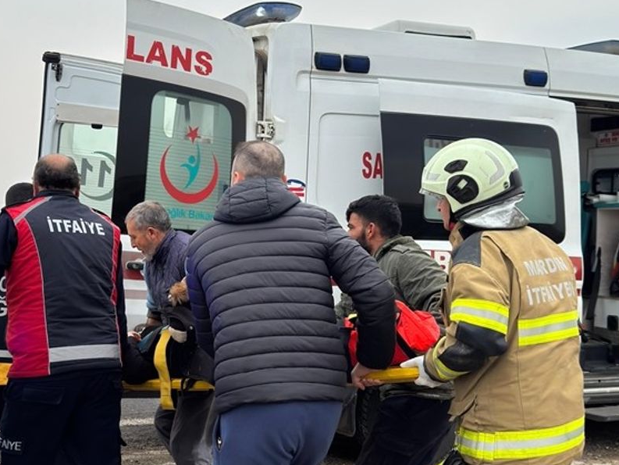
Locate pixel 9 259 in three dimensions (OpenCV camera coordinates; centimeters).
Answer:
(-119, 11, 310)

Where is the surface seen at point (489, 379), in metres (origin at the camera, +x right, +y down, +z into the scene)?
(0.55, 0.45, 2.50)

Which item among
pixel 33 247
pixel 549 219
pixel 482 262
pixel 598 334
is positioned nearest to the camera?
pixel 482 262

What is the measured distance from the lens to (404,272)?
11.5 ft

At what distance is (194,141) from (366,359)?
89.6 inches

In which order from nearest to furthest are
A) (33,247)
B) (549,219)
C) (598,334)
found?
1. (33,247)
2. (549,219)
3. (598,334)

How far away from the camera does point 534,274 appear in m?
2.49

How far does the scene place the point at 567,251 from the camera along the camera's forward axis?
18.9 ft

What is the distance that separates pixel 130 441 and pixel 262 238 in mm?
3682

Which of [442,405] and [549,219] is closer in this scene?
[442,405]

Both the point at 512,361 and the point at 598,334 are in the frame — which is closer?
the point at 512,361

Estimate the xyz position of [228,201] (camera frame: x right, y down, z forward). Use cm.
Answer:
(-28, -11, 271)

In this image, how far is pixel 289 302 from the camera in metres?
2.63

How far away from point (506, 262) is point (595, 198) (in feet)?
16.8

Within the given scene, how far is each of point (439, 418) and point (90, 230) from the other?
65.0 inches

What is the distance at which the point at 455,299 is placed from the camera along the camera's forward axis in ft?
8.11

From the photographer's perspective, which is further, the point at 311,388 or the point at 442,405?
the point at 442,405

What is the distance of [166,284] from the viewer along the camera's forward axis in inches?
159

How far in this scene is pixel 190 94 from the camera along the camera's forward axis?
4601mm

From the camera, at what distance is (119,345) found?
3354 mm

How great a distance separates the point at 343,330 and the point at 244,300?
1.47 ft

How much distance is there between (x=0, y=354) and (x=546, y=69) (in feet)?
13.7

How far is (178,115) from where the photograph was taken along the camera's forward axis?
181 inches
